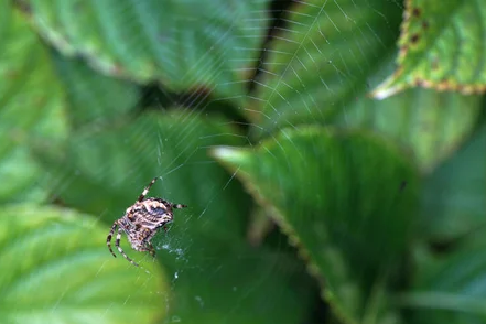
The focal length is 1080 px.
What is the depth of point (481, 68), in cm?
29.6
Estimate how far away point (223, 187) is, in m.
0.35
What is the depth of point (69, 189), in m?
0.33
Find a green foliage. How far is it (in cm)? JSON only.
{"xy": [24, 303], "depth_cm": 32.2}
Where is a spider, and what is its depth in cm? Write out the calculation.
Location: (142, 223)
Endpoints: (112, 255), (163, 200)
Apparent size = sqrt((163 - 112)^2 + (255 - 200)^2) = 75 px
Physical size: about 2.3 cm
Distance from the camera = focal length * physical size / apparent size = 1080 * 2.3 / 75 = 33.1 cm
